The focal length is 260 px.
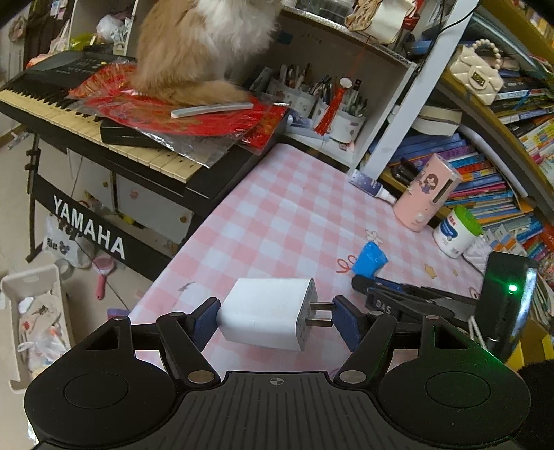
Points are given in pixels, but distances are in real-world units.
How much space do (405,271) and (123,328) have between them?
16.68 inches

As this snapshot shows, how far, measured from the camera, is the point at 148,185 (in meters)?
0.351

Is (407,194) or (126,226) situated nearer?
(407,194)

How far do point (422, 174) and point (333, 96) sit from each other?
1.123 ft

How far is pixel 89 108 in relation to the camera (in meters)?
0.313

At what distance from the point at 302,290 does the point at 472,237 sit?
529mm

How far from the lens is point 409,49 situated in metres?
0.398

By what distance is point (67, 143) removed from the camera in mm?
339

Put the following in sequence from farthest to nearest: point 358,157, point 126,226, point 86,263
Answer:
point 126,226 → point 86,263 → point 358,157

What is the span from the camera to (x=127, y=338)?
0.237 ft

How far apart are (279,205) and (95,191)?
99.3 centimetres

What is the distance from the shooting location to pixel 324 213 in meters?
0.424

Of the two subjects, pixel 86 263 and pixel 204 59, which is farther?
pixel 86 263

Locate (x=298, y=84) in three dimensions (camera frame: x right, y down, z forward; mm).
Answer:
(55, -429, 627)

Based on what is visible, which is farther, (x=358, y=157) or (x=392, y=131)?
(x=358, y=157)

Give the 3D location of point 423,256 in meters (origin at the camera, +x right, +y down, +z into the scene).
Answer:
(0.290, 0.035, 0.458)

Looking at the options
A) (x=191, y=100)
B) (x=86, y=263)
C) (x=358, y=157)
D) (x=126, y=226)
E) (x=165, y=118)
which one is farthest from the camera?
(x=126, y=226)

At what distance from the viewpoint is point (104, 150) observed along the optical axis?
33.7 centimetres

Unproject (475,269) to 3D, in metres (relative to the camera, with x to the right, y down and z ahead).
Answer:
(0.518, 0.079, 0.534)

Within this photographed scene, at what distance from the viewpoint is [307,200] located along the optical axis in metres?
0.432

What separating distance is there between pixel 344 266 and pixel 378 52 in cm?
54.5

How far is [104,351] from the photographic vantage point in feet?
0.202

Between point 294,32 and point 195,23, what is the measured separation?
0.439 m
